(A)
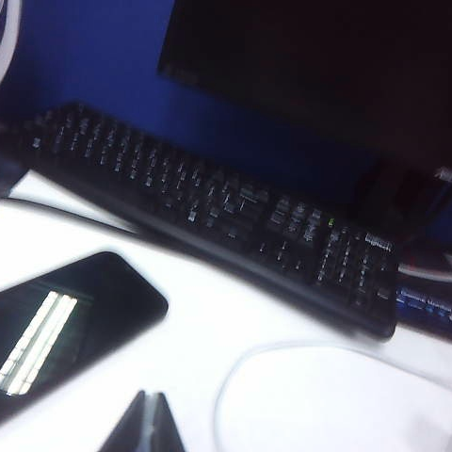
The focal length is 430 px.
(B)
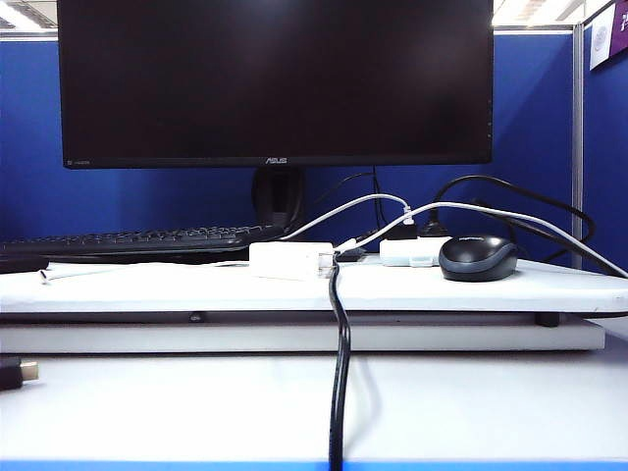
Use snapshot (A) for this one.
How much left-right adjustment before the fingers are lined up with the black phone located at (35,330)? 3.9 inches to the left to line up with the black phone located at (35,330).
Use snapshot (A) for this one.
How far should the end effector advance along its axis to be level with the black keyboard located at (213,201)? 13.6 inches forward.
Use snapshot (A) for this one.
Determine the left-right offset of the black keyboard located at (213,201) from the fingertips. Should be 1.1 inches to the right.
